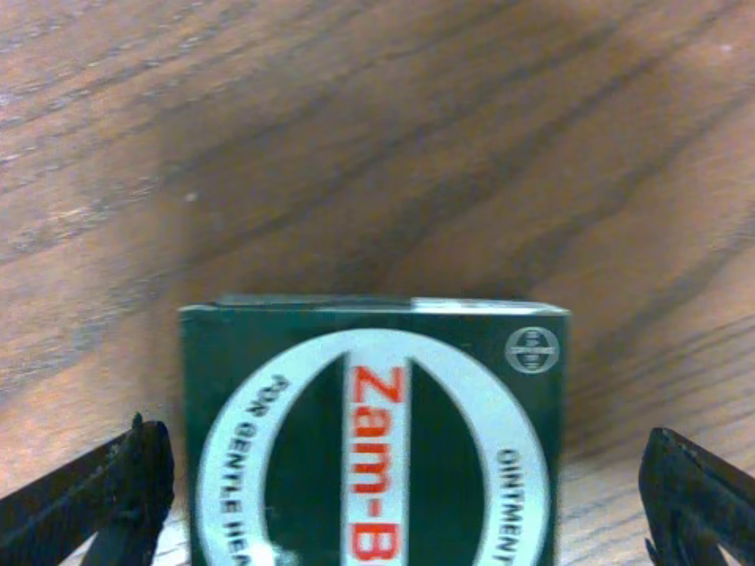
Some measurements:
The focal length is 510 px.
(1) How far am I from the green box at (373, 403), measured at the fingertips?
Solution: Something like 2.1 centimetres.
